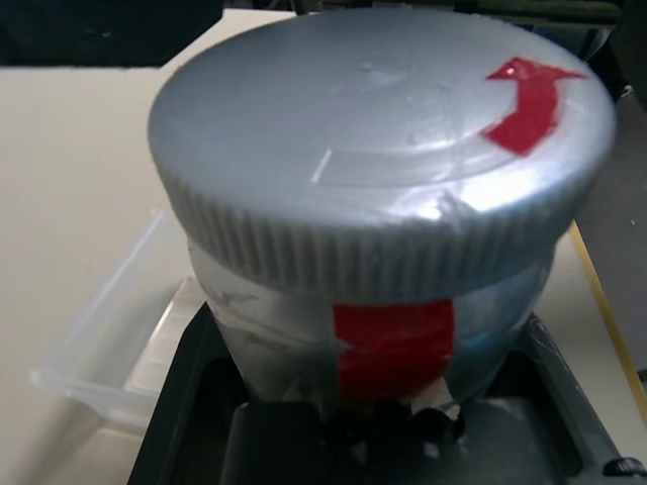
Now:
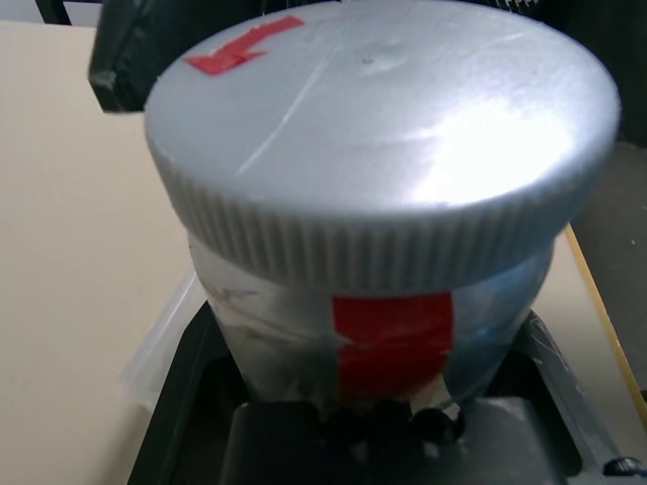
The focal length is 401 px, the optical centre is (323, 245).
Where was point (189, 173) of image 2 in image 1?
moved
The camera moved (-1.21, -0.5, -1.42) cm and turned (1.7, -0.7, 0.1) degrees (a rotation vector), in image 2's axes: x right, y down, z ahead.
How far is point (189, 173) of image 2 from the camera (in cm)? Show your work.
Same point in image 1: it moved, so can't triangulate
Depth ≈ 5.1 cm
